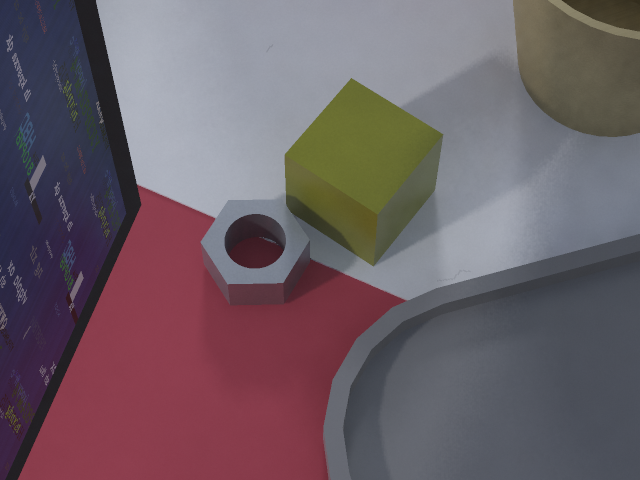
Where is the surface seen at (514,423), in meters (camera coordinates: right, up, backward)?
(0.064, -0.060, -0.469)

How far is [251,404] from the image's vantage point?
47.6 centimetres

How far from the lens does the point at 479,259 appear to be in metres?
0.500

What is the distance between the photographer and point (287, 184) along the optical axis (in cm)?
49.2

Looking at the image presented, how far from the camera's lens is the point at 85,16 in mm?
312

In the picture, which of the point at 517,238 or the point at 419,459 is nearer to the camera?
the point at 419,459

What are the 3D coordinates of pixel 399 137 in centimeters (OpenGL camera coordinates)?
(2.7, 3.4, -47.9)

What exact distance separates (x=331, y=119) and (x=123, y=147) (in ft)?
0.423

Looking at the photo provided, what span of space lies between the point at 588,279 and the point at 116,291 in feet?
0.535

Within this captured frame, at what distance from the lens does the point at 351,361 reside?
1.541 ft

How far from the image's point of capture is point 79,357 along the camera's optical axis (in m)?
0.484

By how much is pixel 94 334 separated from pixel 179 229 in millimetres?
49

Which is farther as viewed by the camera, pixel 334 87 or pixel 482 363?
pixel 334 87

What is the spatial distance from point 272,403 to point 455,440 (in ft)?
0.203

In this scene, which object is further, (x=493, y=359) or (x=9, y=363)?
(x=493, y=359)

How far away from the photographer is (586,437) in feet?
1.532

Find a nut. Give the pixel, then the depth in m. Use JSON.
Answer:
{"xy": [250, 225], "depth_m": 0.496}

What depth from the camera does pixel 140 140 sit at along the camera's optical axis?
52.2 cm
